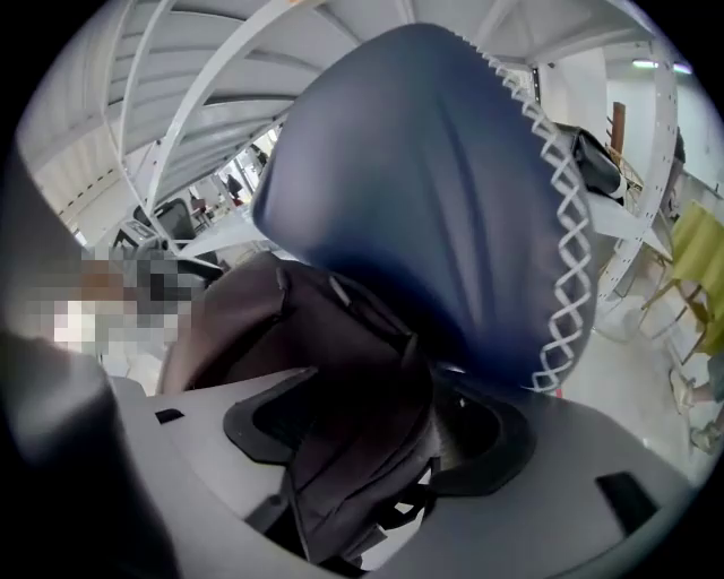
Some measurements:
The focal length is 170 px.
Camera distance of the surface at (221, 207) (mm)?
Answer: 3227 mm
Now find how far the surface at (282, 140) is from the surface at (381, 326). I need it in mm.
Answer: 306 mm
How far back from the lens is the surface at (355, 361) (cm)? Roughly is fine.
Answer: 10 cm
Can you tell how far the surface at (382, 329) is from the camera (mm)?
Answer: 113 mm
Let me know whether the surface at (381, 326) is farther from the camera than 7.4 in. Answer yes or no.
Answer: No
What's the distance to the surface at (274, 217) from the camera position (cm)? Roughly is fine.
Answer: 28 cm
